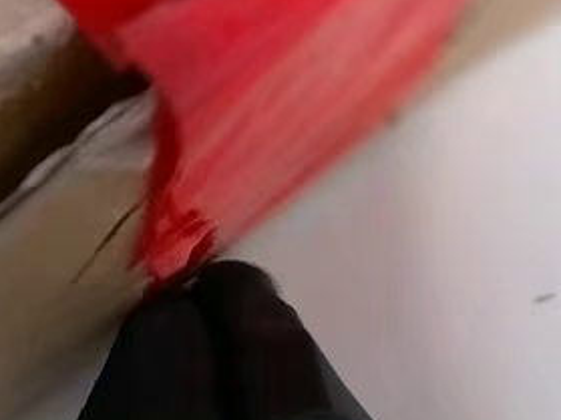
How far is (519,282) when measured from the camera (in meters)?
0.10

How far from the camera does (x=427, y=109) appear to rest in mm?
110

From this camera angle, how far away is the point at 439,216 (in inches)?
4.05

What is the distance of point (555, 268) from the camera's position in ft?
0.33

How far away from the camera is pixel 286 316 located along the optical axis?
0.07 m

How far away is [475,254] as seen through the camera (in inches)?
3.98

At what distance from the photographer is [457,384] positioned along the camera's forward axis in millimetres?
93

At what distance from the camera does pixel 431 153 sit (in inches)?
4.21

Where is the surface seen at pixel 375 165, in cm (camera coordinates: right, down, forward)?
(1.2, -0.6, 10.5)

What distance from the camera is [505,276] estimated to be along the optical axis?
10.0cm

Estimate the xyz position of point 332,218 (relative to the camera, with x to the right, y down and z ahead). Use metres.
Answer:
(0.006, 0.001, 0.100)

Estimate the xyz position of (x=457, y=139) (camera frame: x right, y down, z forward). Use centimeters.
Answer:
(2.2, -0.9, 10.8)
